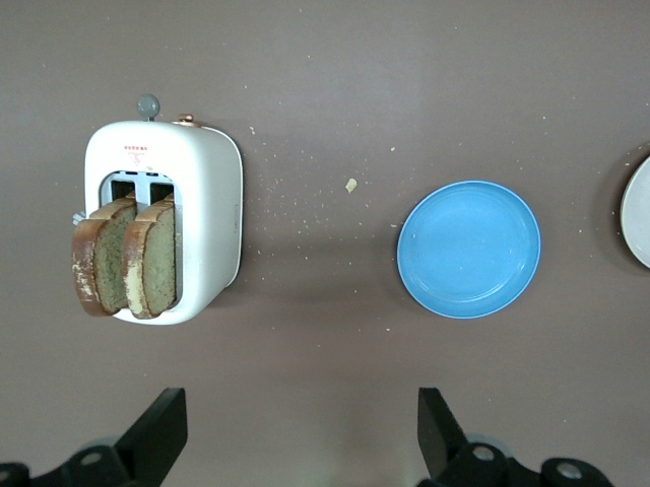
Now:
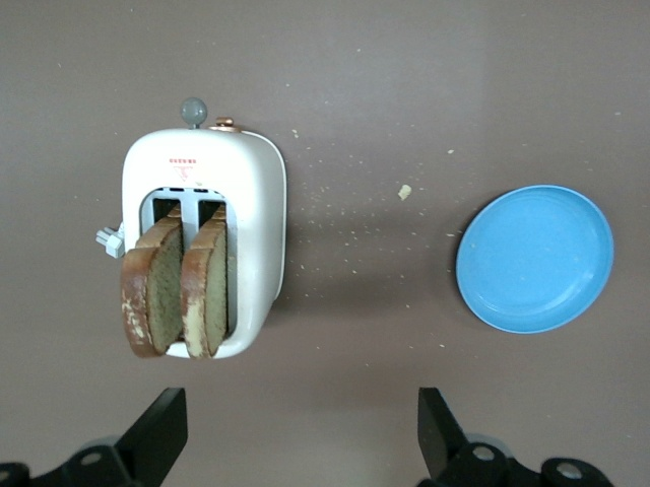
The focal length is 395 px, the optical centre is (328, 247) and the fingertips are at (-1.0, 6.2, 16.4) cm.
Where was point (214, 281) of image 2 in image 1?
[158, 252]
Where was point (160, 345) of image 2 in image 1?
[109, 305]
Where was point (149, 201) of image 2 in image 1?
[108, 182]
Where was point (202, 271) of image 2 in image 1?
[141, 239]
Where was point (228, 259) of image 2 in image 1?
[175, 235]
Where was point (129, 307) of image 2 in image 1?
[78, 268]
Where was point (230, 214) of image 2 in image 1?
[177, 195]
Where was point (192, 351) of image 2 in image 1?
[133, 309]
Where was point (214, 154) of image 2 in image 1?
[163, 142]
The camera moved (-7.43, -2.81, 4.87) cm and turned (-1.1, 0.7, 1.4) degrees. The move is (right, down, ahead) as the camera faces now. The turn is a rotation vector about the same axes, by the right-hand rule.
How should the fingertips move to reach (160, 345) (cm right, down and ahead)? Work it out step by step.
Same point in image 1: (109, 305)
Lens distortion: small
Corrected for the turn = (109, 305) rotated by (1.1, -0.7, -1.4) degrees = (105, 303)
Disparity in x = 105 − 160 = -55 px
Pixels from centre = 105 − 328 = -223 px
Depth = (focal length × move right − pixels from centre × move ahead) / disparity = (395 × (-7.43) − (-223) × 4.87) / (-55) = (-2934.85 − (-1086.01)) / (-55) = -1848.84 / (-55) = 33.6 cm
Right of the camera = (x − centre x) × depth / focal length = (160 − 328) × 33.6 / 395 = -14.3 cm
Down from the camera = (y − centre y) × depth / focal length = (345 − 247) × 33.6 / 395 = 8.3 cm
From the fingertips = (right, down, depth) − fingertips = (-14.3, 8.3, 33.6) − (-1.0, 6.2, 16.4) = (-13.3, 2.1, 17.2) cm
Between the fingers? no
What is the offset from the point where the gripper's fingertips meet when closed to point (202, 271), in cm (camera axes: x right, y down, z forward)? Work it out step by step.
Same point in image 1: (141, 239)
Lens distortion: small
Corrected for the turn = (141, 239) rotated by (1.1, -0.7, -1.4) degrees = (135, 236)
Disparity in x = 135 − 202 = -67 px
Pixels from centre = 135 − 328 = -193 px
Depth = (focal length × move right − pixels from centre × move ahead) / disparity = (395 × (-7.43) − (-193) × 4.87) / (-67) = (-2934.85 − (-939.91)) / (-67) = -1994.94 / (-67) = 29.8 cm
Right of the camera = (x − centre x) × depth / focal length = (202 − 328) × 29.8 / 395 = -9.5 cm
Down from the camera = (y − centre y) × depth / focal length = (271 − 247) × 29.8 / 395 = 1.8 cm
From the fingertips = (right, down, depth) − fingertips = (-9.5, 1.8, 29.8) − (-1.0, 6.2, 16.4) = (-8.5, -4.4, 13.4) cm
Between the fingers? no
